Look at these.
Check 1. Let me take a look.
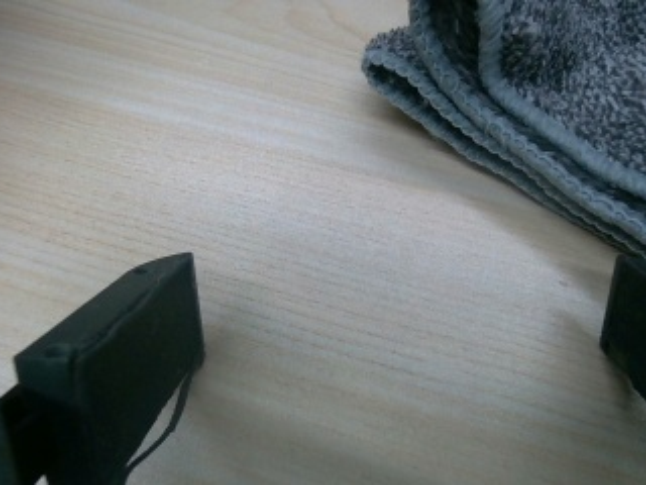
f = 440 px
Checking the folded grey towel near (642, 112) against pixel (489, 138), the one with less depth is the folded grey towel near (642, 112).
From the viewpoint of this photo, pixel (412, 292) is 10.5 cm away.
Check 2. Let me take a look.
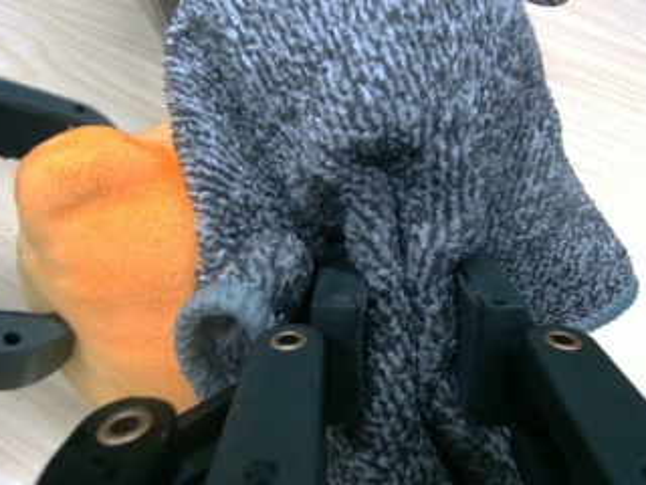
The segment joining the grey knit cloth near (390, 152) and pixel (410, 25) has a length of 2.3 cm.
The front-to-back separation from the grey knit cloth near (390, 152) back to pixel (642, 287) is 13.9 cm.
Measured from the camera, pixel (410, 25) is 7.7 cm away.
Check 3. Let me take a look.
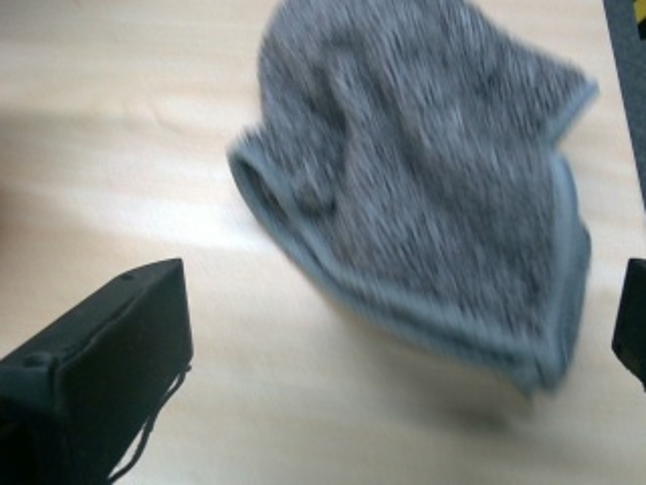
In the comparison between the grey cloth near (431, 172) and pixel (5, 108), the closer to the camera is the grey cloth near (431, 172).
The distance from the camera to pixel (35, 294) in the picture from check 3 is 17.1 cm.
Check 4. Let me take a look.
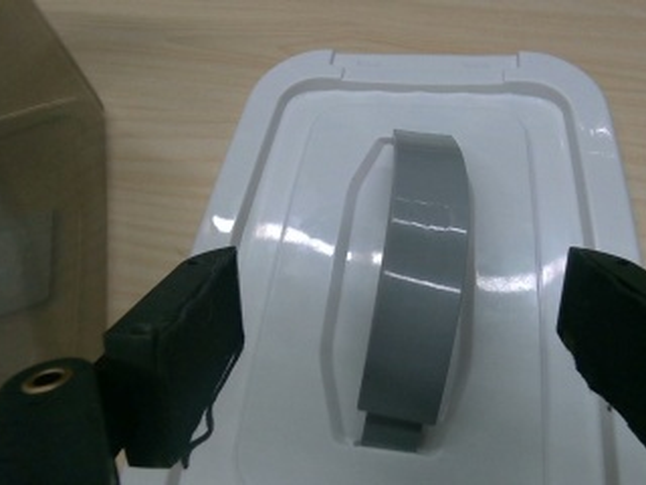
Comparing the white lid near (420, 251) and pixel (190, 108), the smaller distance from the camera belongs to the white lid near (420, 251).
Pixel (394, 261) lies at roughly 13.0 cm from the camera.
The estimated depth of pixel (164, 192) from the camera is 21.7 cm.
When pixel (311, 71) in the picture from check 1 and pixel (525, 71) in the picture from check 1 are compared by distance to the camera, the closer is pixel (525, 71) in the picture from check 1.
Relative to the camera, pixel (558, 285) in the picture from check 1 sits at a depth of 10.3 cm.
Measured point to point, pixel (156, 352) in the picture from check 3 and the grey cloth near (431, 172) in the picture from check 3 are 9.0 cm apart.
